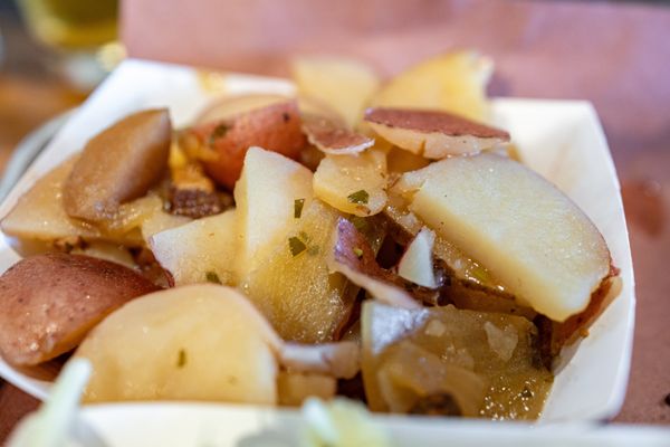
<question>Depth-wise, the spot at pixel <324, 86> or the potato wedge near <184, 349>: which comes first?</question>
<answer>the potato wedge near <184, 349></answer>
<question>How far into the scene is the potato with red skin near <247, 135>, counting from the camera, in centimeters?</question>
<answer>Estimated at 28.8cm.</answer>
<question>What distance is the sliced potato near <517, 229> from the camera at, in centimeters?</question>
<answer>Roughly 24.4cm from the viewpoint.</answer>
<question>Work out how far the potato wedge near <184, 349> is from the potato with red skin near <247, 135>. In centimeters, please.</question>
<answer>Roughly 8.4cm in a straight line.</answer>
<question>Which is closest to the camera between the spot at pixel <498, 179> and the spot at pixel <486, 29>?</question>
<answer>The spot at pixel <498, 179> is closer to the camera.</answer>
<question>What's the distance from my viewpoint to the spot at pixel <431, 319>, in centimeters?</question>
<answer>It's 23.4cm away.</answer>
